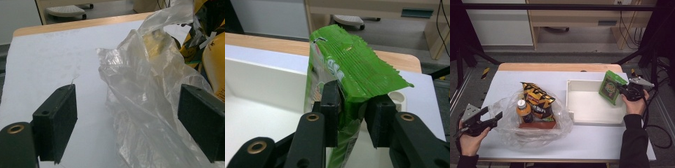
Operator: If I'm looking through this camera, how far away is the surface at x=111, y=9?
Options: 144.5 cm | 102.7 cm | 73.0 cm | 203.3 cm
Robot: 203.3 cm
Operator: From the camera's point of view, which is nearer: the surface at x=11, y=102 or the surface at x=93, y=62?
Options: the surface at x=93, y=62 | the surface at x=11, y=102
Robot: the surface at x=11, y=102
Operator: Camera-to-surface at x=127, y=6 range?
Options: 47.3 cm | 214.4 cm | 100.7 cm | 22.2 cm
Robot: 214.4 cm
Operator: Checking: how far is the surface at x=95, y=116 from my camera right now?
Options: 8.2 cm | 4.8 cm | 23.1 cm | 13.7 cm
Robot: 23.1 cm
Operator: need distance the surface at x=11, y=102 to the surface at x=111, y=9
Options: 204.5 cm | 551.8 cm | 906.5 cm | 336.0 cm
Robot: 204.5 cm
